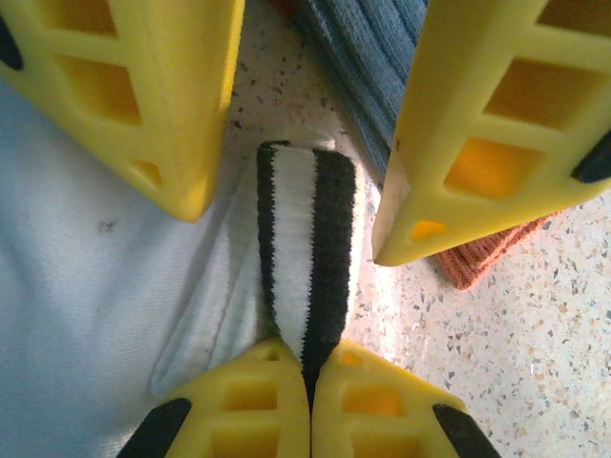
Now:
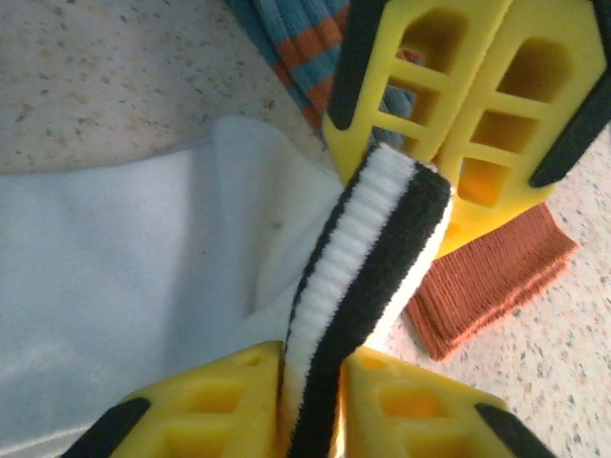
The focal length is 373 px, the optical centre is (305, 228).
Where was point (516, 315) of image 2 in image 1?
[546, 228]
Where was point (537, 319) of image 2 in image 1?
[568, 230]
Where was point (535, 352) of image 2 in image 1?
[568, 268]
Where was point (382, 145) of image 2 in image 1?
moved
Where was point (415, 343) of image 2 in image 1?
[436, 271]
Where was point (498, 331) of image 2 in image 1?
[528, 248]
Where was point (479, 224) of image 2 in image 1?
moved
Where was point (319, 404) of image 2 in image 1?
moved
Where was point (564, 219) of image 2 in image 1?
hidden
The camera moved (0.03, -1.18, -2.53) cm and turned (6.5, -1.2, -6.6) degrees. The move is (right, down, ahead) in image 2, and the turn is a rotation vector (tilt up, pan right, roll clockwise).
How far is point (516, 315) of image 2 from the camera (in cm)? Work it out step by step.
In image 1: (546, 228)
Lens distortion: small
With the camera's turn undone = (546, 228) rotated by (-6.5, 1.2, 6.6) degrees = (556, 300)
Shift in x = 556 - 516 = 40 px
Pixels from centre = 556 - 305 = 251 px
Depth = (focal length · move right - pixels from centre · move ahead) / shift = (373 · 0.03 - 251 · (-2.53)) / 40 = (11.19 - (-635.03)) / 40 = 646.22 / 40 = 16.2 cm
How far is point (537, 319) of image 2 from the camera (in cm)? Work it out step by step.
In image 1: (568, 230)
Lens distortion: small
With the camera's turn undone = (568, 230) rotated by (-6.5, 1.2, 6.6) degrees = (579, 304)
Shift in x = 579 - 537 = 42 px
Pixels from centre = 579 - 305 = 274 px
Depth = (focal length · move right - pixels from centre · move ahead) / shift = (373 · 0.03 - 274 · (-2.53)) / 42 = (11.19 - (-693.22)) / 42 = 704.41 / 42 = 16.8 cm
